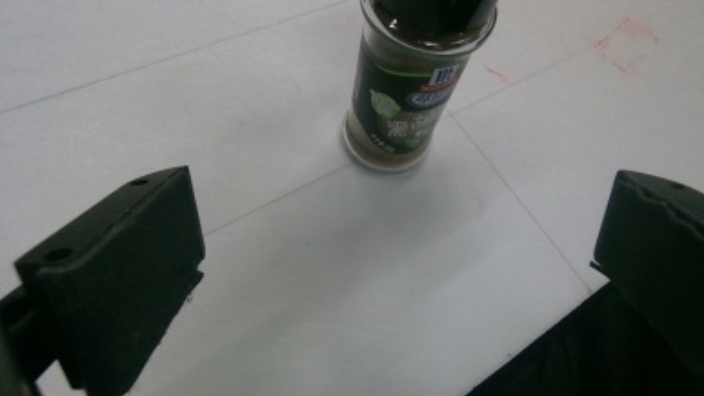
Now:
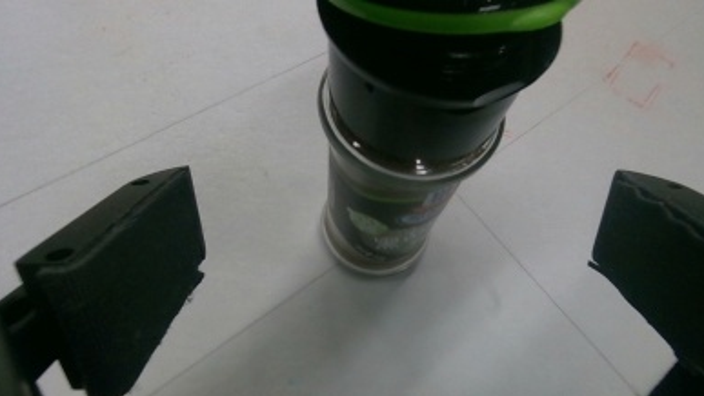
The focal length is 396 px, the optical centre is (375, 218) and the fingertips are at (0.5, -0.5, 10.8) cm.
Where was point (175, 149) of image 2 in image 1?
[223, 60]
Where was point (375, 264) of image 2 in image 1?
[384, 158]
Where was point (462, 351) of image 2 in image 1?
[449, 239]
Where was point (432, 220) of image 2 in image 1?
[436, 111]
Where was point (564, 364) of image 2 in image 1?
[532, 259]
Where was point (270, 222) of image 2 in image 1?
[299, 124]
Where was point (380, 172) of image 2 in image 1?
[400, 44]
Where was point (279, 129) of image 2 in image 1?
[312, 54]
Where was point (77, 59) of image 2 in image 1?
out of view
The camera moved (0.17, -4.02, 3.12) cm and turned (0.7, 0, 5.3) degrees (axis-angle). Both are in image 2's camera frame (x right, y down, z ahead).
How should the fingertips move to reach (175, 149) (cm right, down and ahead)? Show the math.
Same point in image 1: (223, 60)
Lens distortion: small
Corrected for the turn = (223, 60) rotated by (-0.7, 0, -5.3) degrees = (210, 80)
Parallax in y = 80 - 149 = -69 px
Pixels from centre = 80 - 218 = -138 px
Depth = (focal length * move down - pixels from centre * move ahead) / parallax = (396 * (-4.02) - (-138) * 3.12) / (-69) = (-1591.92 - (-430.56)) / (-69) = -1161.36 / (-69) = 16.8 cm
Right of the camera = (x - centre x) * depth / focal length = (175 - 375) * 16.8 / 396 = -8.5 cm
Down from the camera = (y - centre y) * depth / focal length = (149 - 218) * 16.8 / 396 = -2.9 cm
Offset = (right, down, depth) - fingertips = (-8.5, -2.9, 16.8) - (0.5, -0.5, 10.8) = (-9.0, -2.4, 6.0) cm
Would the fingertips close on that exact spot? no
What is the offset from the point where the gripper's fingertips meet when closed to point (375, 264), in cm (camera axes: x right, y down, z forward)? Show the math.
Same point in image 1: (384, 158)
Lens distortion: small
Corrected for the turn = (384, 158) rotated by (-0.7, 0, -5.3) degrees = (379, 162)
Parallax in y = 162 - 264 = -102 px
Pixels from centre = 162 - 218 = -56 px
Depth = (focal length * move down - pixels from centre * move ahead) / parallax = (396 * (-4.02) - (-56) * 3.12) / (-102) = (-1591.92 - (-174.72)) / (-102) = -1417.2 / (-102) = 13.9 cm
Right of the camera = (x - centre x) * depth / focal length = (375 - 375) * 13.9 / 396 = 0.0 cm
Down from the camera = (y - centre y) * depth / focal length = (264 - 218) * 13.9 / 396 = 1.6 cm
Offset = (right, down, depth) - fingertips = (0.0, 1.6, 13.9) - (0.5, -0.5, 10.8) = (-0.5, 2.1, 3.1) cm
Would the fingertips close on that exact spot? no
